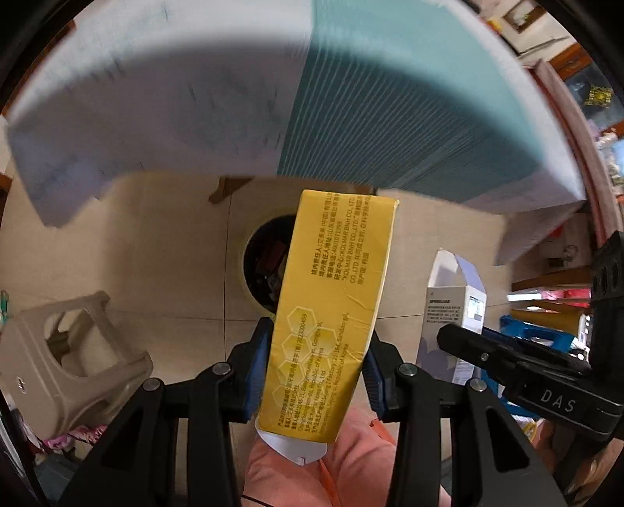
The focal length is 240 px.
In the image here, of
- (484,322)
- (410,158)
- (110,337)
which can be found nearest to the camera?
(410,158)

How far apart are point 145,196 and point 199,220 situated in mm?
231

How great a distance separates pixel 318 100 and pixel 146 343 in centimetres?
78.6

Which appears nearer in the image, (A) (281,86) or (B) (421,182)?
(A) (281,86)

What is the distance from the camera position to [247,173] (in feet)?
0.665

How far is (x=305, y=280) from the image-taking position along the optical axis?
8.8 centimetres

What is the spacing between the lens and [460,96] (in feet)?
0.310

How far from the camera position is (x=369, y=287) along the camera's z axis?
0.084 m

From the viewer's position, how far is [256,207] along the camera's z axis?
0.712 metres

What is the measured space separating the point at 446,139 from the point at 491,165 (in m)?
0.063

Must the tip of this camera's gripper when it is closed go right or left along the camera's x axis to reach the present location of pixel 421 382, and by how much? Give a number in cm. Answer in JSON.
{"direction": "right", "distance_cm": 3.5}

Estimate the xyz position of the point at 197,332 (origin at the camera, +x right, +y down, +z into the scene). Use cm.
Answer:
(-33.5, 20.2, 63.9)

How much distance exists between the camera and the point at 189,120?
11.3 cm

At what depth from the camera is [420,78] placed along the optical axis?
0.291 feet

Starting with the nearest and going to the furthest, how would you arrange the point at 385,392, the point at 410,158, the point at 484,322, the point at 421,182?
the point at 385,392 < the point at 410,158 < the point at 421,182 < the point at 484,322

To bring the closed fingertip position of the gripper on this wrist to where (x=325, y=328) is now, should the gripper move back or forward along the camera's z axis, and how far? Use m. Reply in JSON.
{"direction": "back", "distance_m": 0.045}

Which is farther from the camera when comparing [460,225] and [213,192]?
[460,225]

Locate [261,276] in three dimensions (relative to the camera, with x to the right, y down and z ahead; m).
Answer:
(-0.126, 0.030, 0.599)

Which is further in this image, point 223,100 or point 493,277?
point 493,277

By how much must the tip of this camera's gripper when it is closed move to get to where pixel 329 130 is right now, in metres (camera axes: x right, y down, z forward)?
(0.012, -0.120, 0.006)

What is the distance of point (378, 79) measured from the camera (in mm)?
93

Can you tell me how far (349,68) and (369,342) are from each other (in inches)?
4.99

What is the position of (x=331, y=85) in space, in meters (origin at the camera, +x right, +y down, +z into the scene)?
(0.011, -0.092, 0.098)

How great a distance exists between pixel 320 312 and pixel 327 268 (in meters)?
0.016

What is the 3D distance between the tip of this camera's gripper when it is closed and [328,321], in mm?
48

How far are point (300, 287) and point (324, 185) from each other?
0.730 metres

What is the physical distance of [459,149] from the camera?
5.46 inches
